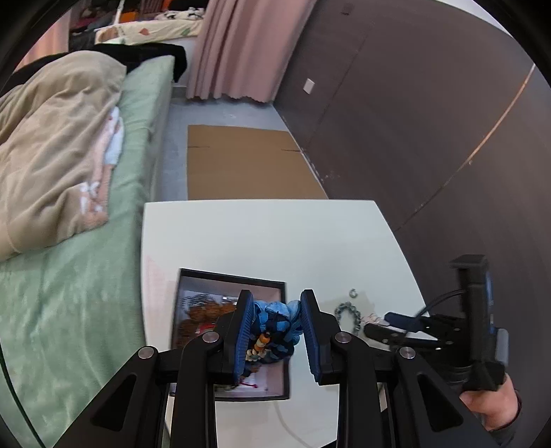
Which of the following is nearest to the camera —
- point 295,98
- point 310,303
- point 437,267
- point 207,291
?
point 310,303

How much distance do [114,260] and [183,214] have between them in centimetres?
11.7

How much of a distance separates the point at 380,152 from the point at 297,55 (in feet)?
3.57

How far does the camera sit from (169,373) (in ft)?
0.19

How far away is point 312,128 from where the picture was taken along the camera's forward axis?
1206 millimetres

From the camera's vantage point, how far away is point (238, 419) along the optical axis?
15.5 cm

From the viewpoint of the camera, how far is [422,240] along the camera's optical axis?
64.1cm

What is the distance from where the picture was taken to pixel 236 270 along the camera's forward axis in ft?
0.86

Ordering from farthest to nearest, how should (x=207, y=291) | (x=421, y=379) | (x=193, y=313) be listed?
(x=207, y=291), (x=193, y=313), (x=421, y=379)

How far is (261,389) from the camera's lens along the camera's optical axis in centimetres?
18.3

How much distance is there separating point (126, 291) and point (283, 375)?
0.20 meters

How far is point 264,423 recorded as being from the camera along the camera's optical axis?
6.24 inches

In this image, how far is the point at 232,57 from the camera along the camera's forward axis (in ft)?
3.73

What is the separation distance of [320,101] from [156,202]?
1.15m

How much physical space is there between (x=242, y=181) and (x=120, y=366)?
91.7 cm

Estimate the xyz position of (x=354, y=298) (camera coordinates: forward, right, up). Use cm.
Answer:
(29.1, 11.6, -10.9)

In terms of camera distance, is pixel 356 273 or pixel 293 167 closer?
pixel 356 273

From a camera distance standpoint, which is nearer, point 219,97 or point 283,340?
point 283,340

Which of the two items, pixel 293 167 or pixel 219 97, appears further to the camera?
pixel 219 97

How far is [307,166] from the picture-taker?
4.063 ft

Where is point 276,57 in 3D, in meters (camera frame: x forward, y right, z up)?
(1.205, 0.008, 1.181)

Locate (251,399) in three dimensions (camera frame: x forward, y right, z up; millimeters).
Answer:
(136, -20, -144)

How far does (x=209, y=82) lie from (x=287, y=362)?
5.297 ft
